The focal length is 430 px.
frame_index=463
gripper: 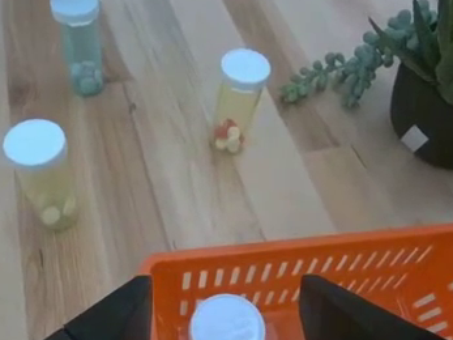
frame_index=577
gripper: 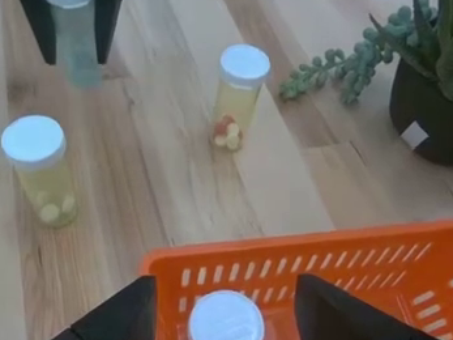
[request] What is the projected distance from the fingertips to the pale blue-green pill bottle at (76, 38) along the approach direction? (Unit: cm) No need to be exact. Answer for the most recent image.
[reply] 14
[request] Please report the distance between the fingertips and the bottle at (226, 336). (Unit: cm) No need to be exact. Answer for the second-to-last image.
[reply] 4
